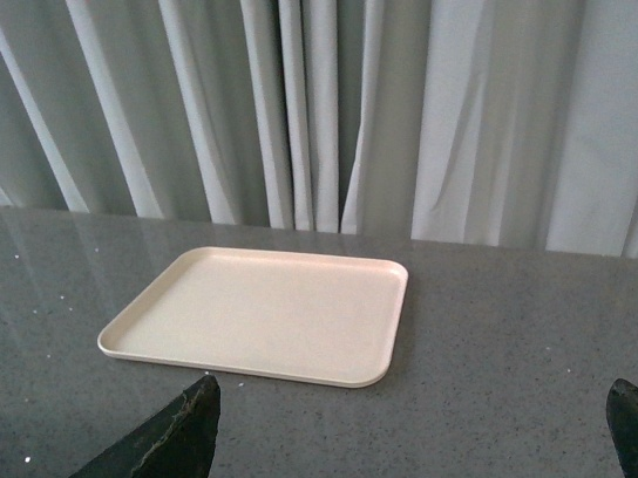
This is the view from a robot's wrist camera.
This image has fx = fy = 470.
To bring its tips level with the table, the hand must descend 240 millimeters.
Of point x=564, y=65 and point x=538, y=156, point x=538, y=156 is lower.
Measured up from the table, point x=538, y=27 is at 281 millimeters.
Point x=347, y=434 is 0 millimeters above the table.
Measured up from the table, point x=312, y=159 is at 114 millimeters.
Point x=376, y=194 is 63 millimeters above the table.
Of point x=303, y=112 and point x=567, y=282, point x=567, y=282 is lower.
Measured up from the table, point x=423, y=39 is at 266 millimeters.
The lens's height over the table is 313 millimeters.
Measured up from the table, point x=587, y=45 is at 264 millimeters.
